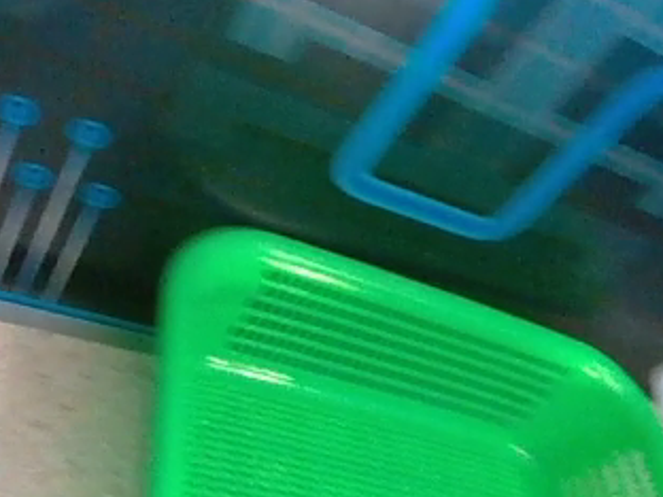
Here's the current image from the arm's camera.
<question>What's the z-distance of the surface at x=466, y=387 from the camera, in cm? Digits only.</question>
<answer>58.8</answer>
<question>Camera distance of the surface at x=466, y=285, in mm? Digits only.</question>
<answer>562</answer>
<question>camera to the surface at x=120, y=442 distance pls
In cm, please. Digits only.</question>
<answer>46.1</answer>
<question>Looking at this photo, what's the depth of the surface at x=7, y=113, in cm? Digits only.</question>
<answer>41.1</answer>
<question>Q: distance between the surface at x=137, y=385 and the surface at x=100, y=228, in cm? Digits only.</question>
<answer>9.7</answer>
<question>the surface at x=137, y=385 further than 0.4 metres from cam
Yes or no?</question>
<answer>Yes</answer>
